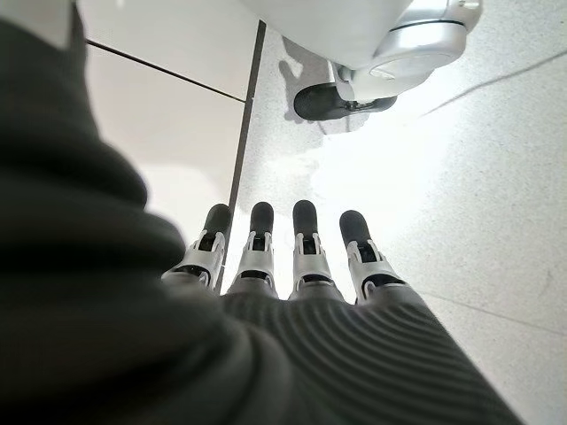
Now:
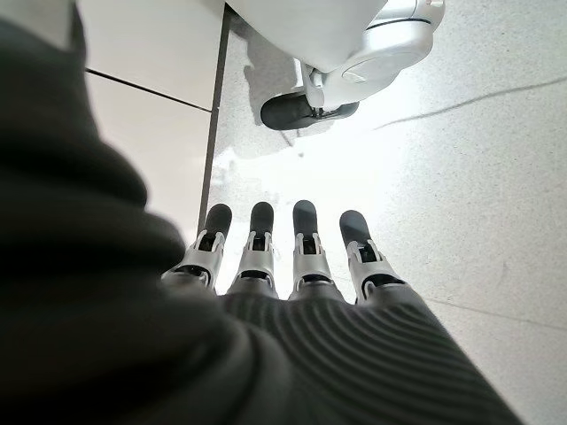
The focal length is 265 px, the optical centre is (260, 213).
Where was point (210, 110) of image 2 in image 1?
[244, 100]
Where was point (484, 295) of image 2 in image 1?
[523, 304]
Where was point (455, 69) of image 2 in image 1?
[506, 60]
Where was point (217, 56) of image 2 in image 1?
[254, 47]
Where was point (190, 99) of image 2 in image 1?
[225, 89]
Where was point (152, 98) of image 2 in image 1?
[189, 89]
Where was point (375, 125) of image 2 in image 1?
[413, 118]
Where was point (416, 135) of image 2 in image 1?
[459, 130]
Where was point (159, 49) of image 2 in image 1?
[197, 42]
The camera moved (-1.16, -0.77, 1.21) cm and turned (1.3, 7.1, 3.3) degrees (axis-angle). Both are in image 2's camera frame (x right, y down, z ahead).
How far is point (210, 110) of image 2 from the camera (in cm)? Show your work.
In image 1: (244, 100)
Lens distortion: small
Without the rotation = (244, 100) rotated by (-1.3, -7.1, -3.3) degrees = (205, 107)
Shift in x = 205 - 210 = -5 px, too small to triangulate
Depth by eye ≈ 45.5 cm
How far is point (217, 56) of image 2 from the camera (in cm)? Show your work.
In image 1: (254, 47)
Lens distortion: small
Without the rotation = (254, 47) rotated by (-1.3, -7.1, -3.3) degrees = (212, 55)
Shift in x = 212 - 217 = -5 px, too small to triangulate
Depth by eye ≈ 44.4 cm
